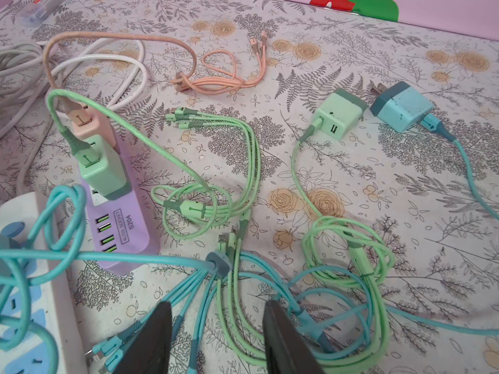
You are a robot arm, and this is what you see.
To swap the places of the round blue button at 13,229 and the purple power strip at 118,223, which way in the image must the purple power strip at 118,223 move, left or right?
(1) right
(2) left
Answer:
2
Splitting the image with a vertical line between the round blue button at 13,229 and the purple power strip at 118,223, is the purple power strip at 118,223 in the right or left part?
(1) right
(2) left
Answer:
1
